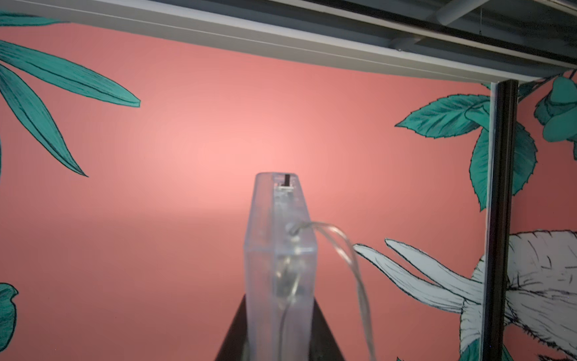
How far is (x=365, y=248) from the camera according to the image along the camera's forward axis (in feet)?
1.803

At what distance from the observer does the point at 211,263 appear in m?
0.426

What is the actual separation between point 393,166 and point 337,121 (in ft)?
0.599

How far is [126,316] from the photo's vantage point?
37.9 cm

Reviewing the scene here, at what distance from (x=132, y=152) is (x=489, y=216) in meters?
0.883

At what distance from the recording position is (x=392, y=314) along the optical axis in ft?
1.906

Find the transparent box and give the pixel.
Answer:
(279, 246)

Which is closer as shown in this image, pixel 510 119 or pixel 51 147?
pixel 51 147

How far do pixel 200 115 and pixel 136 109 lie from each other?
10.5 centimetres

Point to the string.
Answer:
(354, 266)

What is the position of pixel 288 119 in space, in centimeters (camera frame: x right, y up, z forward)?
(-0.1, 12.0, 46.9)

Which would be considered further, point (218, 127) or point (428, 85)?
point (428, 85)

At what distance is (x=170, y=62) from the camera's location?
386mm

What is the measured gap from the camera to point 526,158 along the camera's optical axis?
59.8 centimetres

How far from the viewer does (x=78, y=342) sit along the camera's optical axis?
1.165 ft

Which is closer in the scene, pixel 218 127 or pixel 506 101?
pixel 218 127

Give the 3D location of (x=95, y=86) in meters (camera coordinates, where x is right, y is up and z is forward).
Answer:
(-0.318, 0.146, 0.347)

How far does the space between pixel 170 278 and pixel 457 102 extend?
78.7 cm

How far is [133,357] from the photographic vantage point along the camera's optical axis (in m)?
0.385
